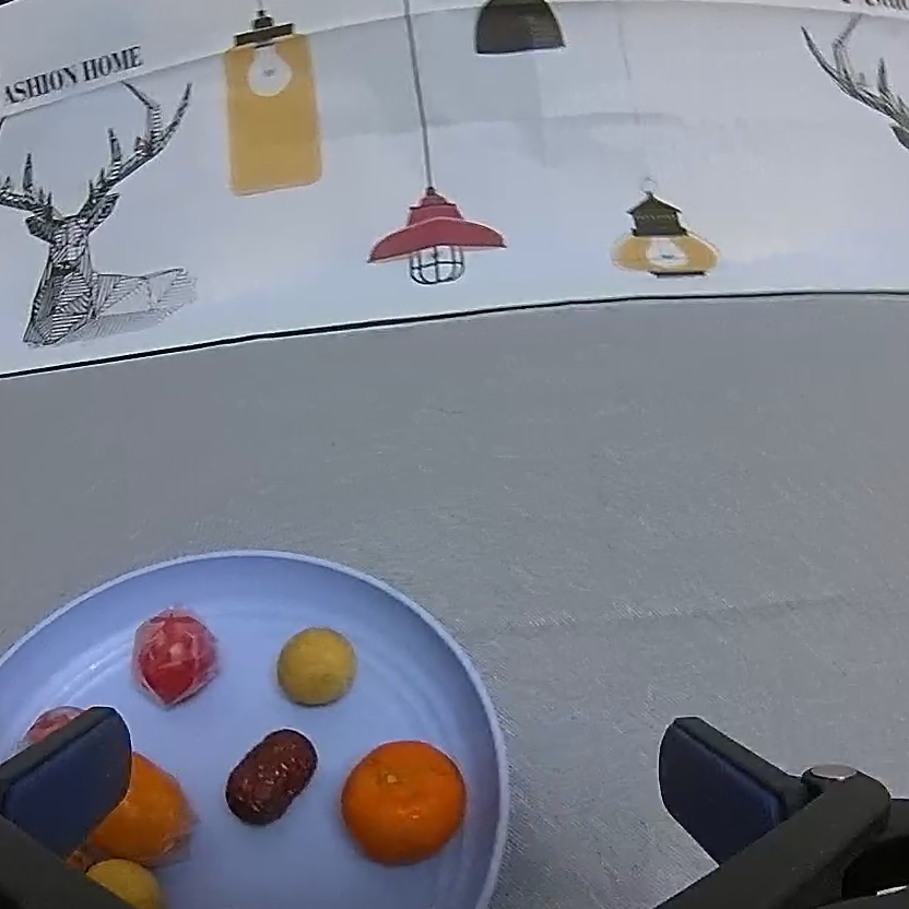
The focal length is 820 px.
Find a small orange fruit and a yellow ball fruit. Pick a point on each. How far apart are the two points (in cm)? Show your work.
Small orange fruit: pixel (405, 789), depth ≈ 22.4 cm
Yellow ball fruit: pixel (315, 671), depth ≈ 26.9 cm
Difference across the image ≈ 4.0 cm
Depth difference = 26.9 - 22.4 = 4.5 cm
Total distance = √(difference across the image² + depth difference²) = √(4.0² + 4.5²) = 6.0 cm
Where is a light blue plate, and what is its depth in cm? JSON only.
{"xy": [296, 873], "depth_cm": 23.6}
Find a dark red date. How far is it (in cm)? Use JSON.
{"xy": [272, 775], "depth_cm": 24.4}
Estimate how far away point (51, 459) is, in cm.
40.3
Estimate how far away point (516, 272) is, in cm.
45.0
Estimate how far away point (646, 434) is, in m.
0.351
